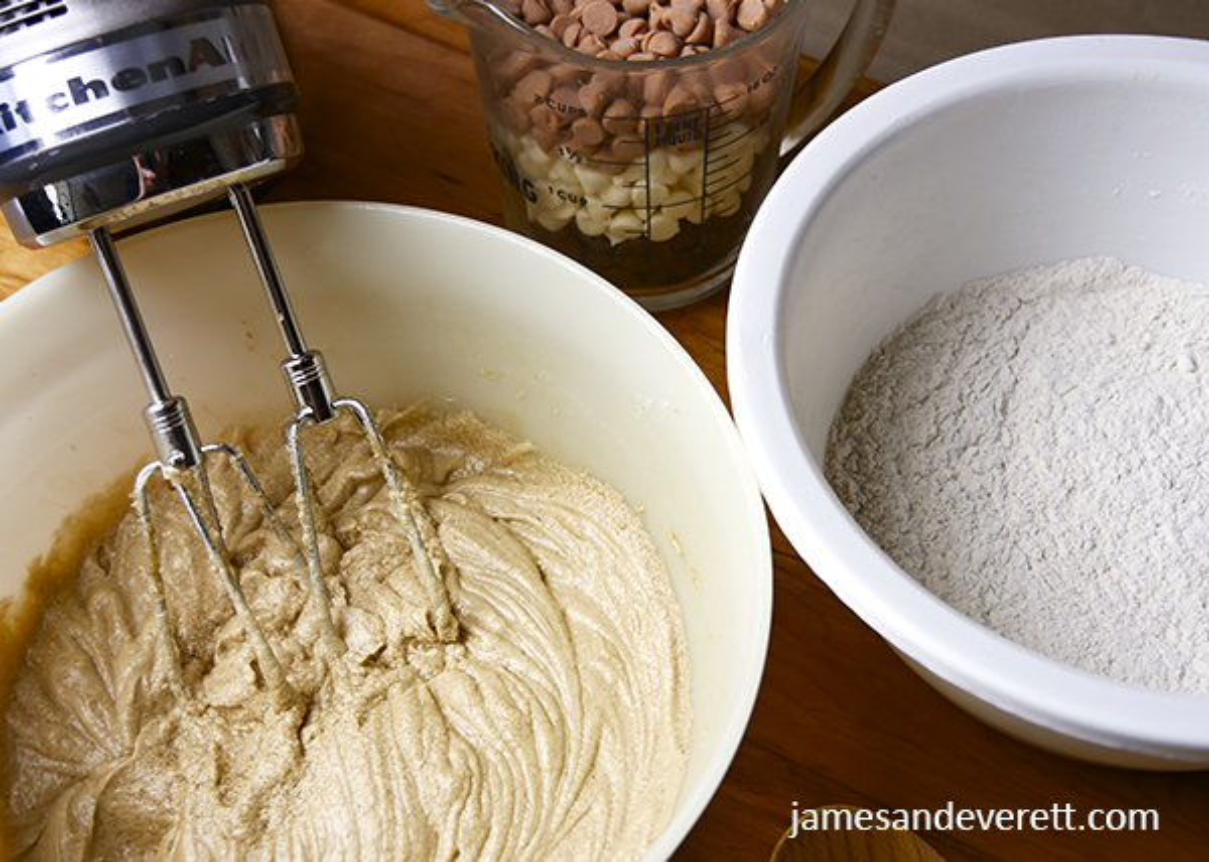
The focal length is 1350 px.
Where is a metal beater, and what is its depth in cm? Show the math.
Position in the image: (327, 409)
Opposite edges: (230, 192), (444, 639)
Size in pixels = sqrt((444 - 230)^2 + (639 - 192)^2) = 496 px
Physical size: about 14.5 cm
Distance = focal length * physical size / size in pixels = 1350 * 14.5 / 496 = 39.5 cm
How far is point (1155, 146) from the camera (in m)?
0.382
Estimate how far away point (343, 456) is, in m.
0.457
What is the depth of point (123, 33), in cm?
34.1
